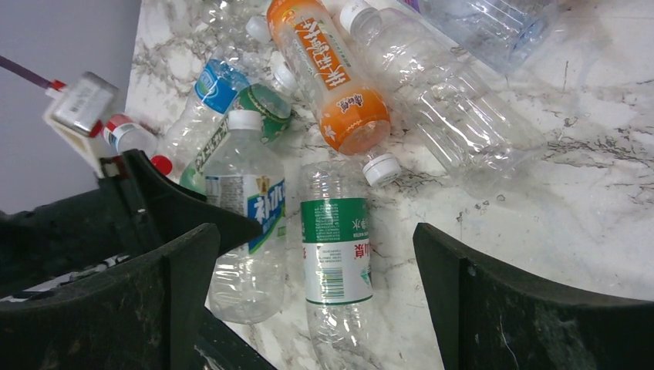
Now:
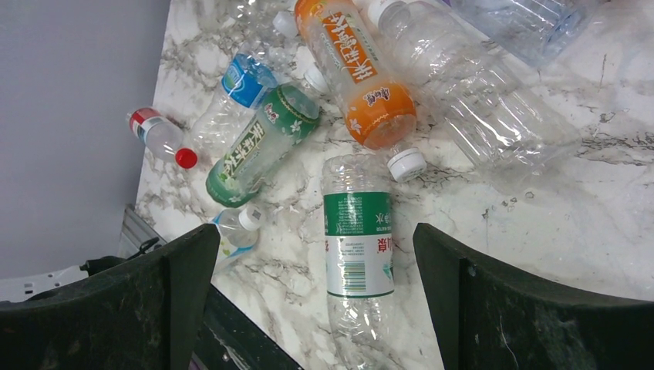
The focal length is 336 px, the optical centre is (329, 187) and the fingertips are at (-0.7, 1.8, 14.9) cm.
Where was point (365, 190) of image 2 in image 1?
[341, 195]
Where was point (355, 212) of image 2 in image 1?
[332, 219]
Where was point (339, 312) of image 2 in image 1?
[319, 319]
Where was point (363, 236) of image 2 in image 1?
[340, 242]
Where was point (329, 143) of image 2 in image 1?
[305, 149]
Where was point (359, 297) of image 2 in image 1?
[337, 304]
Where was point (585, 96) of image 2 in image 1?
[550, 101]
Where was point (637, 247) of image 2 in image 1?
[601, 246]
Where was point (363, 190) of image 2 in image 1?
[340, 196]
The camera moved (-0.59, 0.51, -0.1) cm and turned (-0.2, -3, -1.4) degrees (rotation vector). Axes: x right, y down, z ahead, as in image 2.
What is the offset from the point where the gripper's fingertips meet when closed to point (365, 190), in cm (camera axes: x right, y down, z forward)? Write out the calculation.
Same point in image 1: (341, 195)
Lens distortion: small
Corrected for the turn = (341, 195) rotated by (0.2, 3, 1.4) degrees = (358, 194)
Disparity in x = 358 - 365 = -7 px, too small to triangulate
Estimated depth ≈ 29.8 cm
Right of the camera = (x - centre x) * depth / focal length = (365 - 329) * 29.8 / 336 = 3.2 cm
Down from the camera = (y - centre y) * depth / focal length = (190 - 187) * 29.8 / 336 = 0.3 cm
From the fingertips = (right, down, depth) - fingertips = (3.2, 0.3, 29.8) - (-0.7, 1.8, 14.9) = (3.9, -1.5, 14.9) cm
Would the fingertips close on that exact spot? no
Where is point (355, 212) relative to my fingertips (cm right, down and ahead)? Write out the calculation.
Same point in image 1: (332, 219)
Lens distortion: small
Corrected for the turn = (332, 219) rotated by (0.2, 3, 1.4) degrees = (349, 218)
Disparity in x = 349 - 355 = -6 px, too small to triangulate
Estimated depth ≈ 29.2 cm
Right of the camera = (x - centre x) * depth / focal length = (355 - 329) * 29.2 / 336 = 2.3 cm
Down from the camera = (y - centre y) * depth / focal length = (212 - 187) * 29.2 / 336 = 2.2 cm
From the fingertips = (right, down, depth) - fingertips = (2.3, 2.2, 29.2) - (-0.7, 1.8, 14.9) = (3.0, 0.4, 14.3) cm
Would the fingertips close on that exact spot? no
